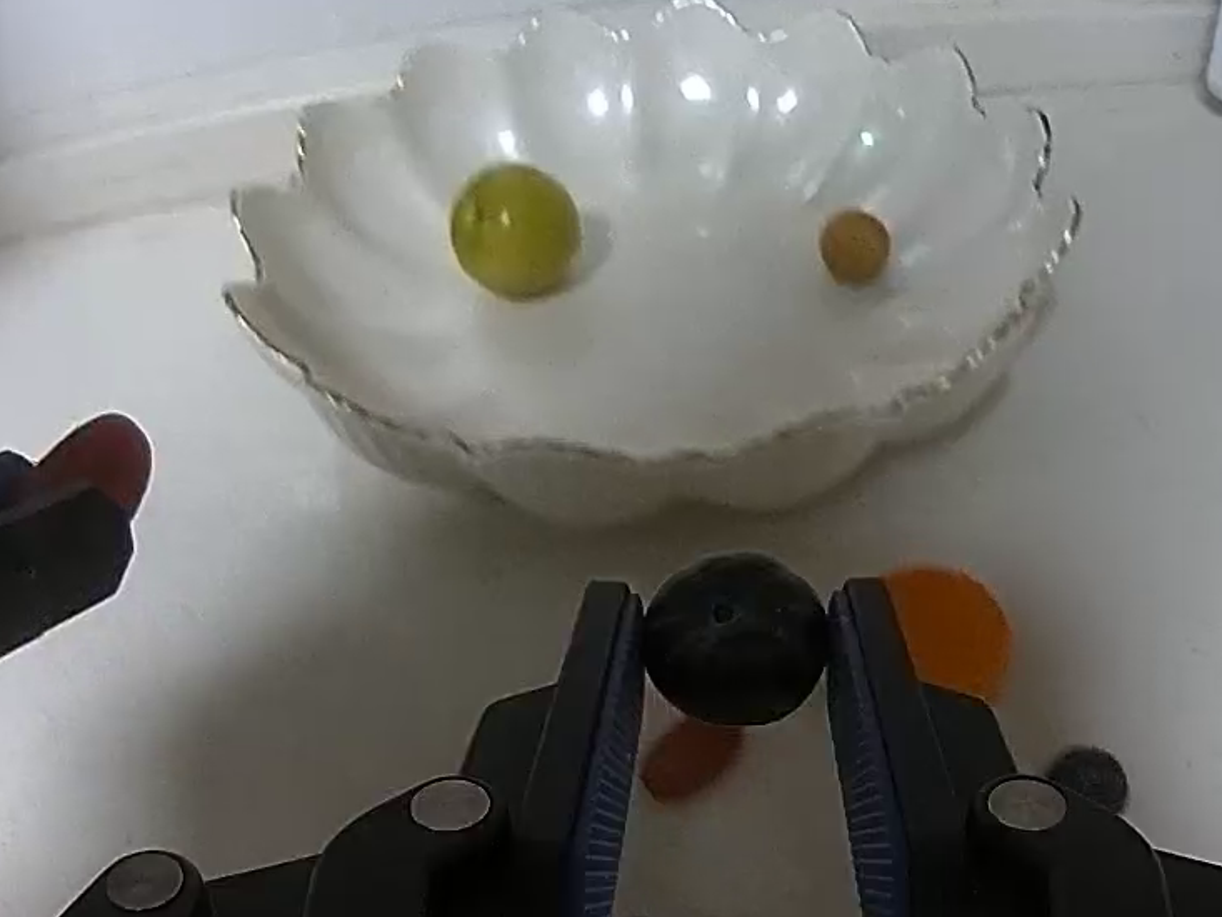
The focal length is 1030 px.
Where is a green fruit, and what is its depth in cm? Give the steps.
Pixel: (514, 232)
Edge pixels: (516, 162), (516, 300)
Size in pixels = 300 - 162 = 138 px
Actual size: about 5.0 cm
Distance = focal length * actual size / size in pixels = 1030 * 5.0 / 138 = 37.3 cm
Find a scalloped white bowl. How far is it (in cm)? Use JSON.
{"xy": [654, 474], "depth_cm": 24.3}
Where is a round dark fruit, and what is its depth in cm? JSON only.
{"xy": [731, 639], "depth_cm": 11.5}
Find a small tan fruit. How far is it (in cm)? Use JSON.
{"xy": [861, 249], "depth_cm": 37.4}
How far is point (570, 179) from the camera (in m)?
0.439
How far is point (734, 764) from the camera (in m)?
0.242
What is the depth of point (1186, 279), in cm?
39.7
